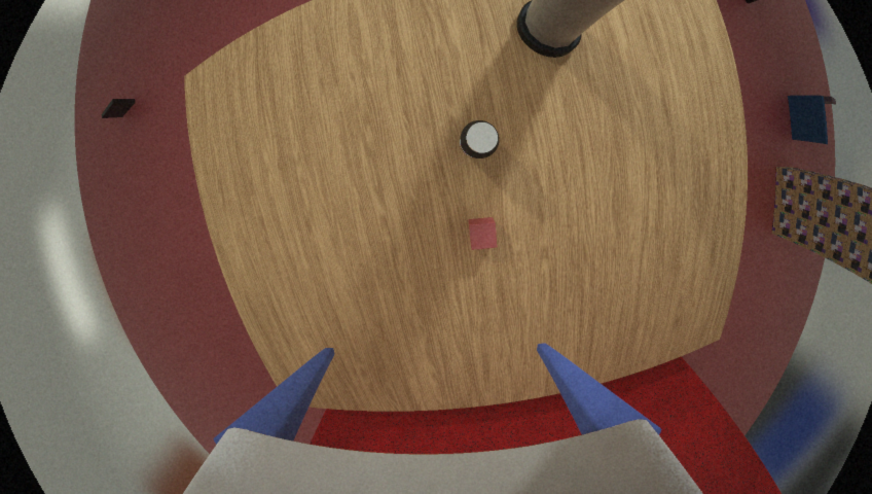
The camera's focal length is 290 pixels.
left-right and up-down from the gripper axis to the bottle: right 44 mm / up 126 mm
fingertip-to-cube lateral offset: right 62 mm
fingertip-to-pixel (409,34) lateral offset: left 32 mm
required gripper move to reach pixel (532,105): right 131 mm / up 193 mm / forward 245 mm
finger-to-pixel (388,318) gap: 330 mm
